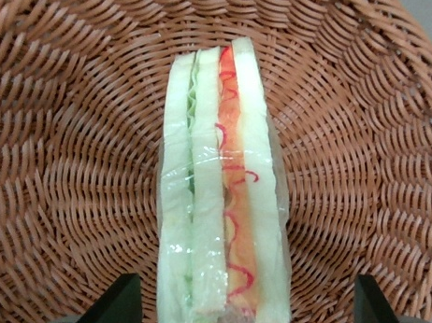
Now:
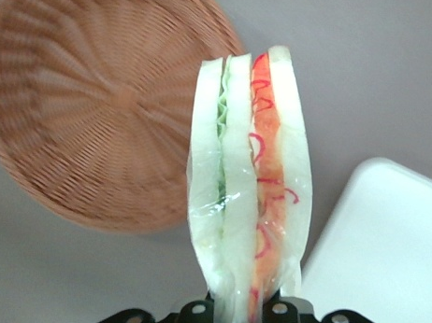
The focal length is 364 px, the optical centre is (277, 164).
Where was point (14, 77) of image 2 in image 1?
[21, 117]
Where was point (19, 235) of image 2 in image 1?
out of view
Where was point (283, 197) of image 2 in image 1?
moved
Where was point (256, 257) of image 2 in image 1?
moved
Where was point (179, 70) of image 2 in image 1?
[317, 162]
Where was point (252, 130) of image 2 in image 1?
moved
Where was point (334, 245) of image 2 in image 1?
out of view
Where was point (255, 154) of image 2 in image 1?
moved
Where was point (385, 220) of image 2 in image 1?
out of view
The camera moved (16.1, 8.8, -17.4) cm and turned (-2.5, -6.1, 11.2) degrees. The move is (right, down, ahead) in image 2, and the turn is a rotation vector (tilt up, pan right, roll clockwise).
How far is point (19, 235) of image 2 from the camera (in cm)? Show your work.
In image 1: out of view, so can't triangulate
Estimated depth ~ 46.8 cm
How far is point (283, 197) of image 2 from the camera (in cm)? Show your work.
In image 1: it moved, so can't triangulate
Estimated depth ~ 13.5 cm
